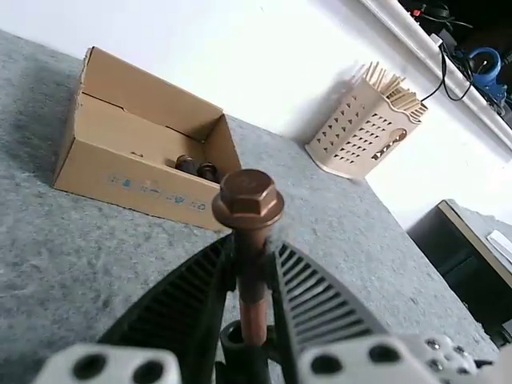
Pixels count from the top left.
how wide the pale perforated holder located at <365, 127> is?
1: 68 cm 2: 16 cm 3: 7 cm 4: 33 cm
2
What is the true 3D distance from the pale perforated holder located at <365, 127> to the box located at <121, 171>?
1: 46 cm 2: 91 cm 3: 24 cm
1
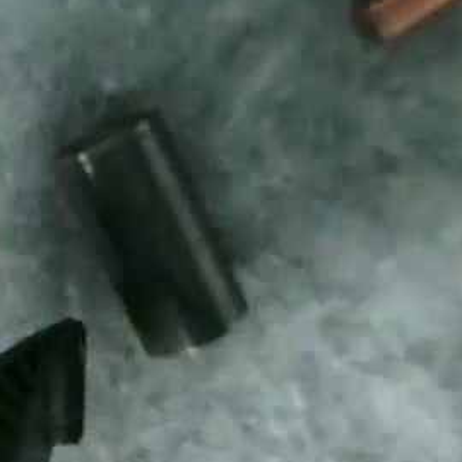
how wide the short black sleeve located at <149, 231> is? No need to be exact.
2 cm
